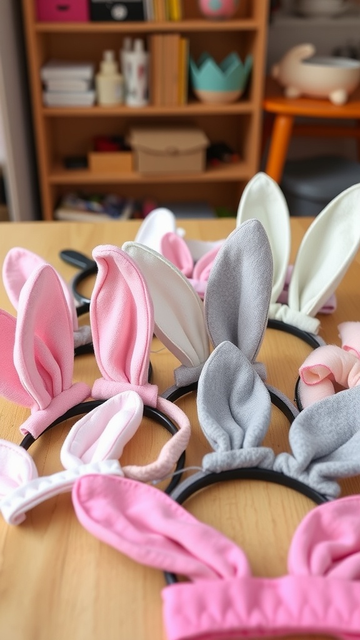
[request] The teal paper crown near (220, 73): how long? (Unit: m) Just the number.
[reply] 0.20
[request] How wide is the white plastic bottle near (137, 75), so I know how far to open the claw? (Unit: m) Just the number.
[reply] 0.08
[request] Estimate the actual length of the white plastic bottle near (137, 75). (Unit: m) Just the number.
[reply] 0.22
